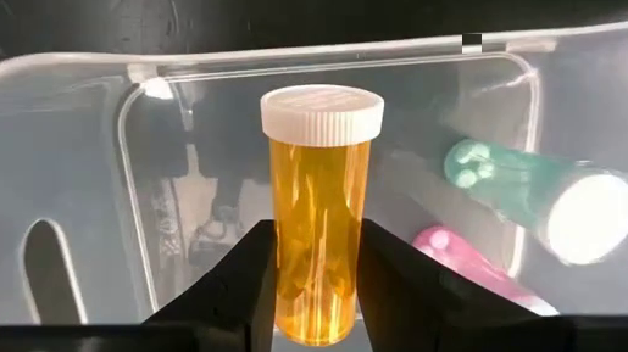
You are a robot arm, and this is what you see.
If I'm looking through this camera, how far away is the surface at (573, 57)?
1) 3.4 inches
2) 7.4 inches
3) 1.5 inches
2)
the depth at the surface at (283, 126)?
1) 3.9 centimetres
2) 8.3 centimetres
2)
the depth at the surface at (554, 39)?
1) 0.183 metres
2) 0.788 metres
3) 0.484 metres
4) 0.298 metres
1)
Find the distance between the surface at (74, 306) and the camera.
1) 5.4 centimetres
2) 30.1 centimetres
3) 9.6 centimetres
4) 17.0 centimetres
4)
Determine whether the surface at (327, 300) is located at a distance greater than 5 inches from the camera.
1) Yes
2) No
2)
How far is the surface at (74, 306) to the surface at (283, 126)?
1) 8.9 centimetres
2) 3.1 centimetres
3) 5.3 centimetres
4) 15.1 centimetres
4)
